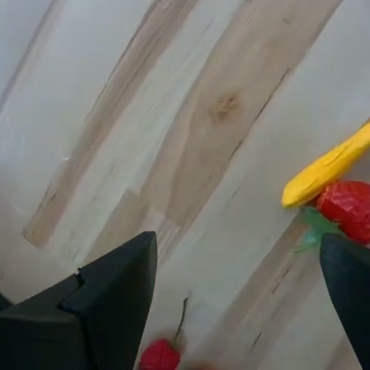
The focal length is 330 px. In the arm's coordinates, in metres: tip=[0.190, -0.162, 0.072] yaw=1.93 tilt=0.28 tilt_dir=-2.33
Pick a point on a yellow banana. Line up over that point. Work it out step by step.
Yellow banana: at (337, 158)
Going straight down, the gripper lands at: (245, 209)
Error right in the picture ≈ 0.045 m
Error up in the picture ≈ 0.028 m
Picture right, in the arm's axes = (cos(yaw), sin(yaw)) = (cos(1.93), sin(1.93)) = (-0.352, 0.936)
Picture up, in the arm's axes = (-sin(yaw), cos(yaw)) = (-0.936, -0.352)
Move = error right * picture right + error up * picture up = 0.045 * (-0.352, 0.936) + 0.028 * (-0.936, -0.352) = (-0.042, 0.032) m
New position = tip + move = (0.190, -0.162) + (-0.042, 0.032) = (0.148, -0.130) m
Distance to move = sqrt((-0.042)^2 + 0.032^2) = 0.053 m
Lined up before moving (within 0.02 m)? 0.053 >= 0.02, so no
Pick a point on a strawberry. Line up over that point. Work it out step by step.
Strawberry: at (353, 209)
Going straight down, the gripper lands at: (245, 209)
Error right in the picture ≈ 0.049 m
Error up in the picture ≈ 0.005 m
Picture right, in the arm's axes = (cos(yaw), sin(yaw)) = (cos(1.93), sin(1.93)) = (-0.352, 0.936)
Picture up, in the arm's axes = (-sin(yaw), cos(yaw)) = (-0.936, -0.352)
Move = error right * picture right + error up * picture up = 0.049 * (-0.352, 0.936) + 0.005 * (-0.936, -0.352) = (-0.022, 0.044) m
New position = tip + move = (0.190, -0.162) + (-0.022, 0.044) = (0.168, -0.118) m
Distance to move = sqrt((-0.022)^2 + 0.044^2) = 0.049 m
Lined up before moving (within 0.02 m)? 0.049 >= 0.02, so no
